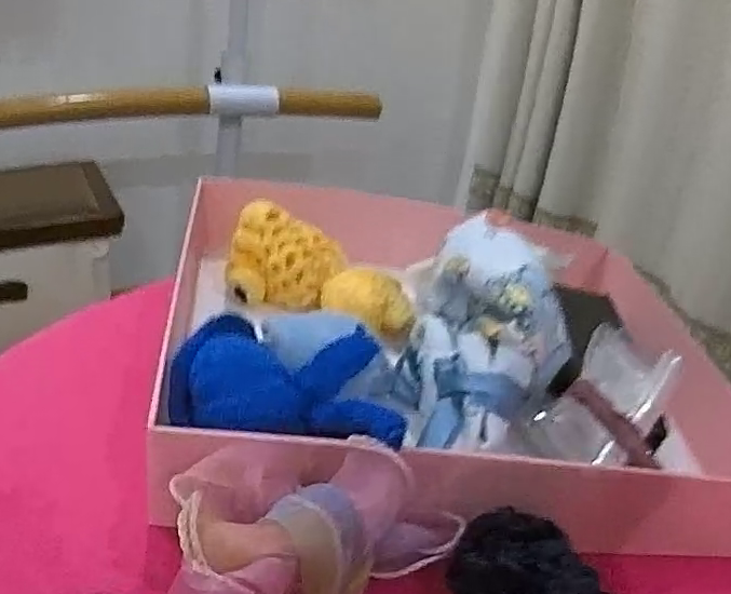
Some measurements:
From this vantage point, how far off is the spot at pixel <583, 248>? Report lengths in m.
0.46
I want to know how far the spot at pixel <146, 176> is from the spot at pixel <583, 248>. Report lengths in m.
1.25
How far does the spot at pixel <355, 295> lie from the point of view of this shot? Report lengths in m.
0.34
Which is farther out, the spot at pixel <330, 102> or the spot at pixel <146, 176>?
spot at pixel <146, 176>
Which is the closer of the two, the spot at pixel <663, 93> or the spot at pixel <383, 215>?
spot at pixel <383, 215>
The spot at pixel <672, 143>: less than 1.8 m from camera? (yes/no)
yes
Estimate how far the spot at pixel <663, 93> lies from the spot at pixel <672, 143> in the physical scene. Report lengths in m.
0.10
